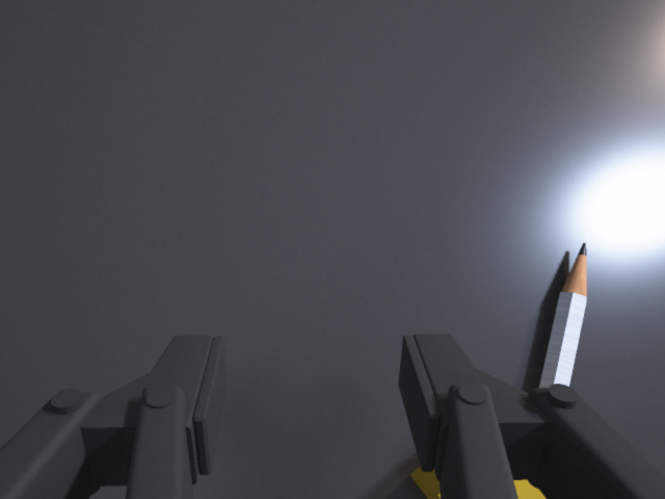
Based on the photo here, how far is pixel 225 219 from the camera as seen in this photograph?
8.18 inches

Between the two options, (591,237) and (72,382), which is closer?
(72,382)

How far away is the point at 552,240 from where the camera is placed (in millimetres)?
219

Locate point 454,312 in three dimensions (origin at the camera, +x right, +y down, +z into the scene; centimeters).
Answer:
(4.9, 2.5, 20.8)

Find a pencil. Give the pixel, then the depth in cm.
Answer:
[566,325], 20.0 cm

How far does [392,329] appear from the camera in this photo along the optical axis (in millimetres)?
203

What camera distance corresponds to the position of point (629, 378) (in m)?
0.208

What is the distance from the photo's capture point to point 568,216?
0.223m

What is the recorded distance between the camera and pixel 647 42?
0.820 feet

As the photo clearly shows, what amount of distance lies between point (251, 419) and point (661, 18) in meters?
0.264

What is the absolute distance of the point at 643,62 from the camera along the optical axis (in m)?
0.247

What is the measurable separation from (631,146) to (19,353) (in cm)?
26.7

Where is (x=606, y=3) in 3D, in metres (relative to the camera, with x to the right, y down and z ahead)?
(0.131, -0.118, 0.253)

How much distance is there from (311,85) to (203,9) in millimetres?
61

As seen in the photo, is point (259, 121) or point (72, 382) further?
point (259, 121)

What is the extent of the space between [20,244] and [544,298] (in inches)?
8.27

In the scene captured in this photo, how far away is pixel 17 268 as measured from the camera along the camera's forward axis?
0.195m
